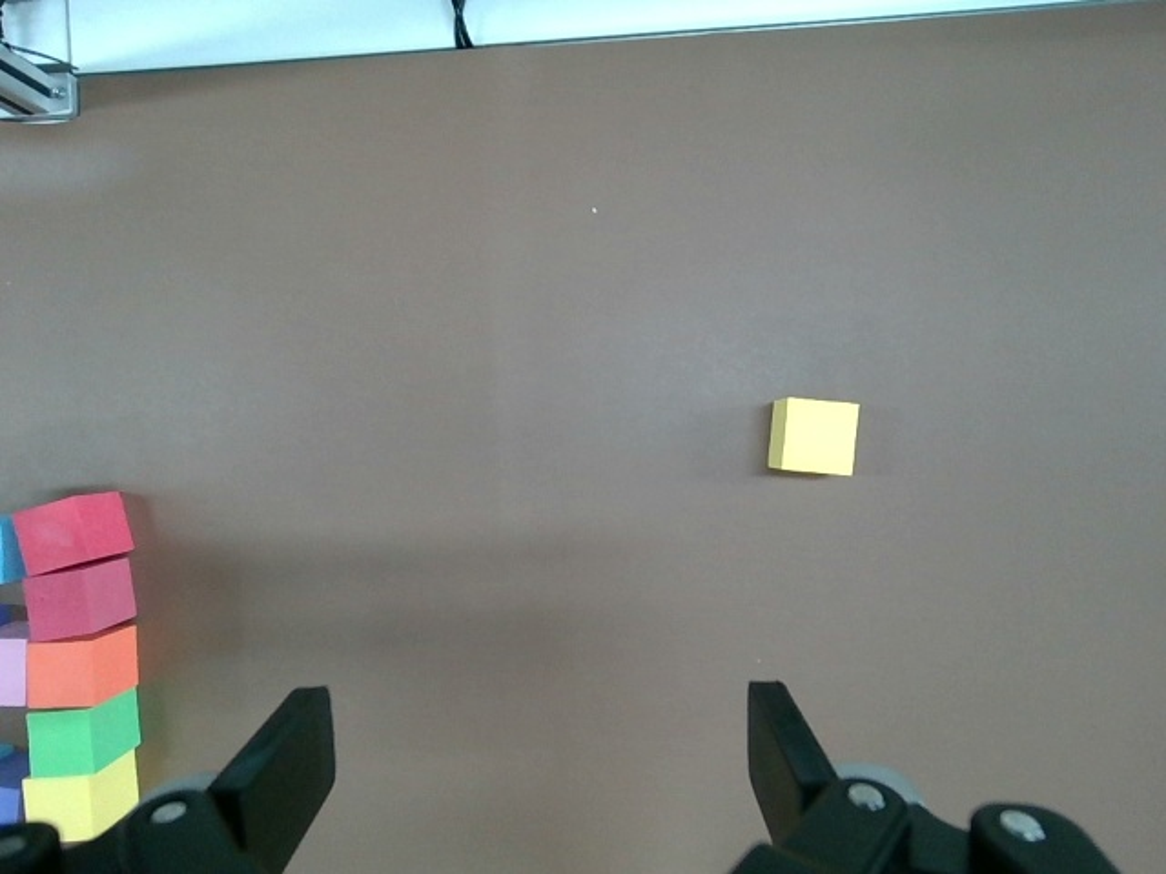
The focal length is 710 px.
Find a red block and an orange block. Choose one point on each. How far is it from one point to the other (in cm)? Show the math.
Red block: at (79, 528), depth ≈ 63.1 cm
Orange block: at (79, 672), depth ≈ 63.5 cm
Gap across the image ≈ 13.1 cm
Depth gap = 63.5 - 63.1 = 0.4 cm
Total distance = √(gap across the image² + depth gap²) = √(13.1² + 0.4²) = 13.1 cm
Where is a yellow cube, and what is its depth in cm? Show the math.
Position in the image: (811, 437)
Opposite edges: (810, 473), (817, 399)
Apparent span = √((817 - 810)² + (473 - 399)²) = 74 px
Actual span ≈ 6.4 cm
Distance from the camera = focal length · actual span / apparent span = 710 · 6.4 / 74 = 61.4 cm
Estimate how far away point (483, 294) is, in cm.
67.2
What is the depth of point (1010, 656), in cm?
64.8
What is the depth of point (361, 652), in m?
0.68
